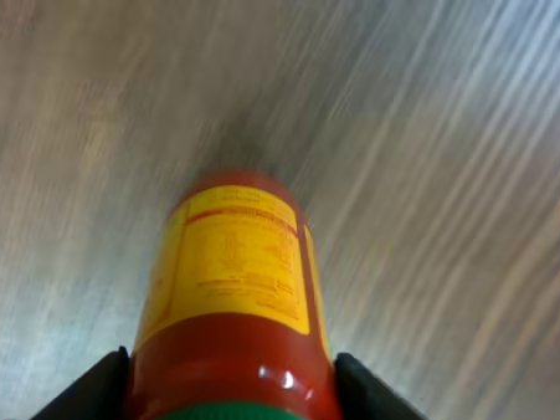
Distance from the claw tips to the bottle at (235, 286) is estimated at 0.023 m.
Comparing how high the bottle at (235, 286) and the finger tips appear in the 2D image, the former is higher.
